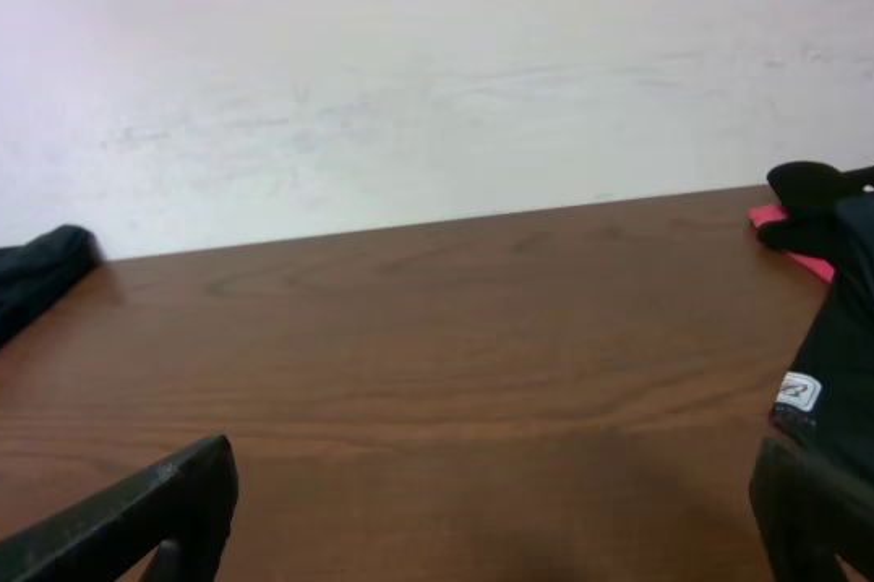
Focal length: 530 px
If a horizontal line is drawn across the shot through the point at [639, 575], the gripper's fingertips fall above it.
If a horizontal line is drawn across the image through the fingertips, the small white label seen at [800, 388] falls above it.
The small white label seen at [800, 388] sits 29.3 cm from the gripper's fingertips.
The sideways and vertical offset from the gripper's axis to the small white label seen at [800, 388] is 18.7 cm right and 11.6 cm down.
